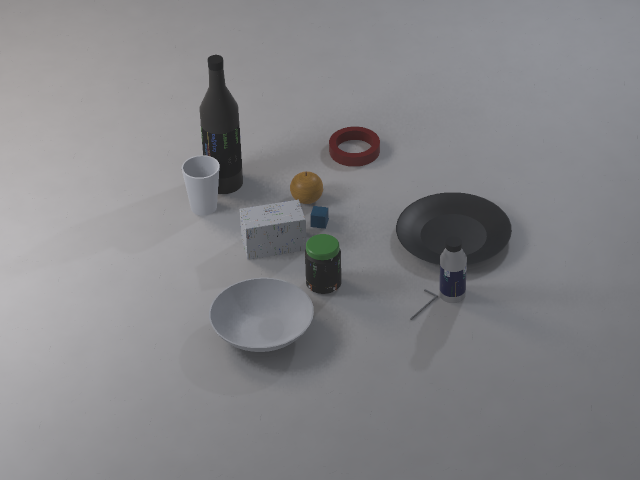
Q: How far away does the plate at (450, 219) sit from the point where this was shot, in metres?
A: 3.79m
Q: What's the range from the camera to the cup at (201, 183), in metres?
A: 3.76m
Q: Find the depth of the jar at (323, 264). Give it in metres.
A: 3.58m
Q: Say the depth of the bottle at (221, 128). Give it in metres.
A: 3.77m
Q: Find the depth of point (335, 246). Give it in metres.
A: 3.59m
Q: which one is more distant point (457, 56) or point (299, 290)
A: point (457, 56)
Q: What's the distance from my viewpoint to point (507, 329), in metres?
A: 3.55m
